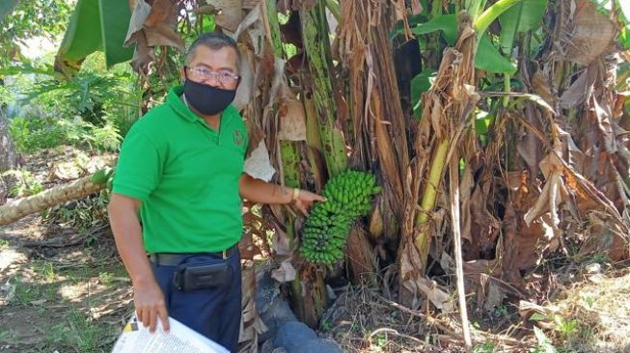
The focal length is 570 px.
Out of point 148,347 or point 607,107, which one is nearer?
point 148,347

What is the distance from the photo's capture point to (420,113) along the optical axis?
7.80ft

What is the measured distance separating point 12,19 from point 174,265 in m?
4.59

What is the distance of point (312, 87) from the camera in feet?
7.55

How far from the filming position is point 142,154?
1.56 m

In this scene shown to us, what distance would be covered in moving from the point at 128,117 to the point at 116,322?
129 inches

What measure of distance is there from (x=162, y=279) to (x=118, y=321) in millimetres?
1255

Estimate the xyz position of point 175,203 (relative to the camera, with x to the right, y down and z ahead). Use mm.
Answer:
(-421, 83, 1719)

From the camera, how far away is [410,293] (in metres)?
2.51

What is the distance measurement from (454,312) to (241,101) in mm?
1262

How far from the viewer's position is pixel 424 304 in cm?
248

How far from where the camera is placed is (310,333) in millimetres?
2332

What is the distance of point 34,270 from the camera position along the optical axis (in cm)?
365

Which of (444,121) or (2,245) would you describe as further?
(2,245)

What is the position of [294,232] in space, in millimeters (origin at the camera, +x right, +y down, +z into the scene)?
(-85, 237, 2404)

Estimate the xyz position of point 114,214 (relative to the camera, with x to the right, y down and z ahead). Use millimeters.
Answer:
(-543, 103, 1547)

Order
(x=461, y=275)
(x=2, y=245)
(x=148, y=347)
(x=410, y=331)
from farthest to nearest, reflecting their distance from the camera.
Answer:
(x=2, y=245), (x=410, y=331), (x=461, y=275), (x=148, y=347)

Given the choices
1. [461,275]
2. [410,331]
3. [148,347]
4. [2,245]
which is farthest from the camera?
[2,245]

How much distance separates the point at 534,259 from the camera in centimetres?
274

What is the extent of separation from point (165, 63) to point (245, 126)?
52cm

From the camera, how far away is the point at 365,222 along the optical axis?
2549mm

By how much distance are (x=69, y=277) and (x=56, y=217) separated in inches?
38.5

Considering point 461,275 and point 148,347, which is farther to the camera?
point 461,275
